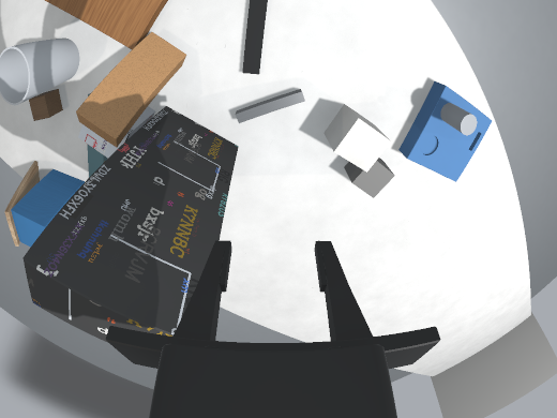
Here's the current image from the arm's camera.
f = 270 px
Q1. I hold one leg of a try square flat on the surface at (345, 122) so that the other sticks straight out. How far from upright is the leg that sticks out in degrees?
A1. 90

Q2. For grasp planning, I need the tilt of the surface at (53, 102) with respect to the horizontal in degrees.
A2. 90

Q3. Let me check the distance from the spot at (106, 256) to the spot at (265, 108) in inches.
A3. 8.3

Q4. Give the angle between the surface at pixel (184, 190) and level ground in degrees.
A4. 90

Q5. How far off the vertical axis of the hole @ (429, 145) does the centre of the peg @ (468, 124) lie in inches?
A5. 1.8

